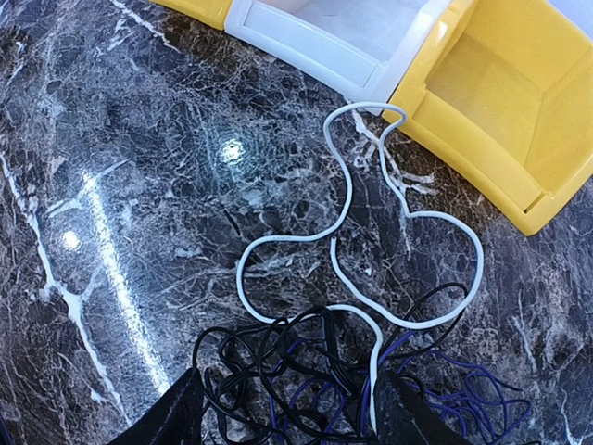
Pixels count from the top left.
The camera is separated from pixel (180, 166) by 0.187 m.
Seen from the camera, pixel (293, 199) lies at a depth of 0.183 m.
Pixel (278, 352) is at a depth of 0.160 m.
Looking through the camera, pixel (48, 315) is about 0.159 m away.
The camera's distance to pixel (166, 62) comes out to 0.210 m.
